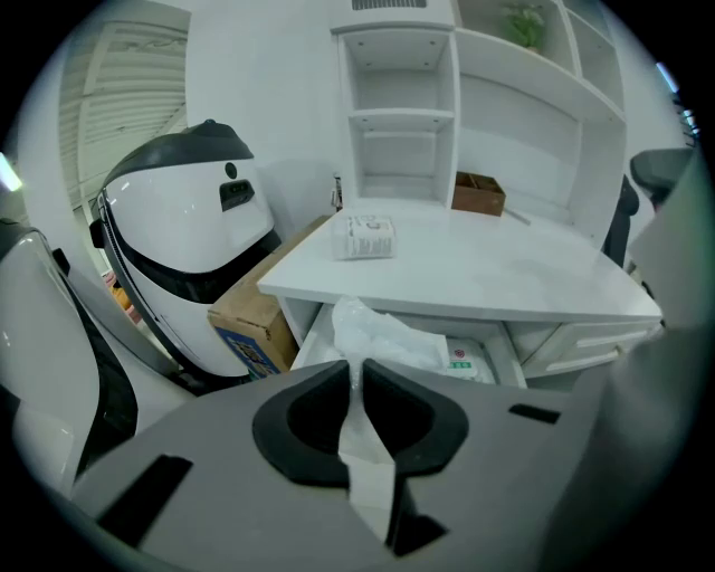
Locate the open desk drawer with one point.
[311, 336]

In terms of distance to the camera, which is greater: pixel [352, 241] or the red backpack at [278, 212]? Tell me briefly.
I can't tell, because I don't see any red backpack.

